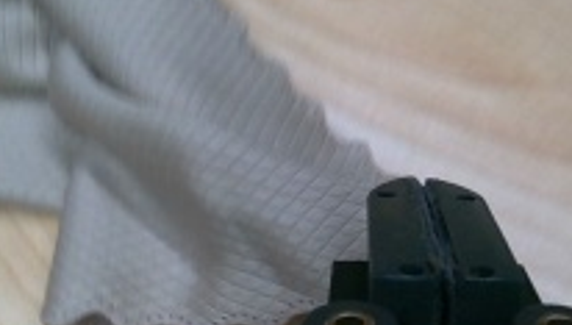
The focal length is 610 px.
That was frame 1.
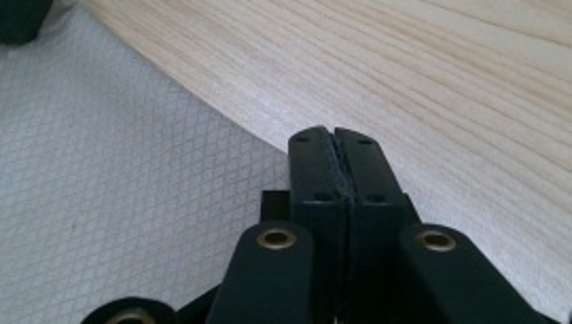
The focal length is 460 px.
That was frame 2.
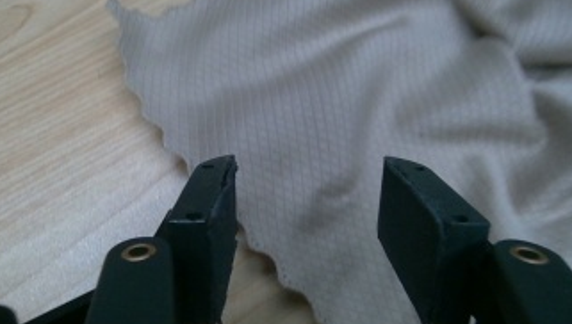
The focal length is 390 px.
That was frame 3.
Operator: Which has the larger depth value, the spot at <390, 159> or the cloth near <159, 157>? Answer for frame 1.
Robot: The spot at <390, 159>
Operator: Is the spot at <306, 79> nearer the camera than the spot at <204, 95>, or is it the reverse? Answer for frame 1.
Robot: The spot at <204, 95>
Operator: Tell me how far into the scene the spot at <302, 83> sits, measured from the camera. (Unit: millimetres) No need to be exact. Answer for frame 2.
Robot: 145 mm
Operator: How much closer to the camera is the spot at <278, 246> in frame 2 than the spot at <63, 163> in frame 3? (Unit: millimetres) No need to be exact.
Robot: 56 mm
